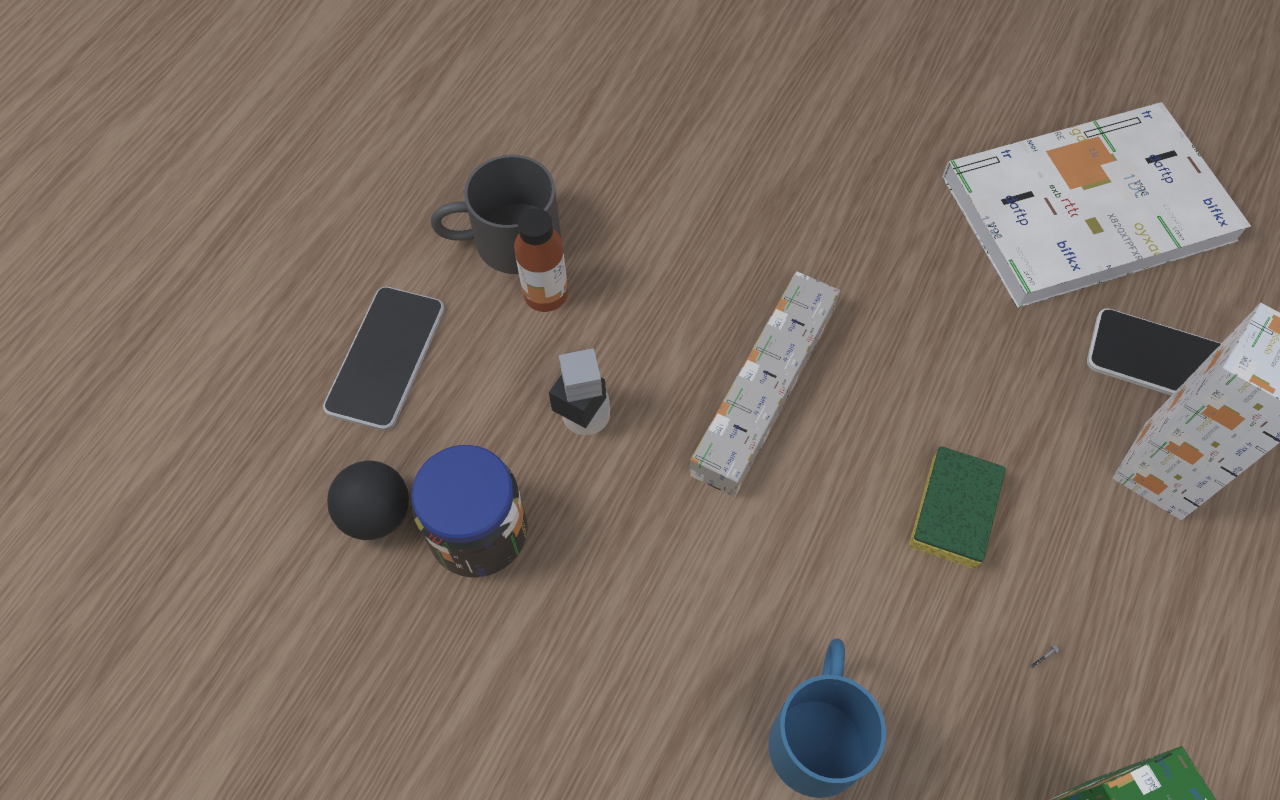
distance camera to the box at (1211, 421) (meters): 0.812
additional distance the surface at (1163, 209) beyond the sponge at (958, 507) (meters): 0.138
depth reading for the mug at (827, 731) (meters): 0.846
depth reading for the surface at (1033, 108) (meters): 1.136
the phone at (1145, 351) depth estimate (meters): 0.994
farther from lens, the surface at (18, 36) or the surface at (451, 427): surface at (18, 36)
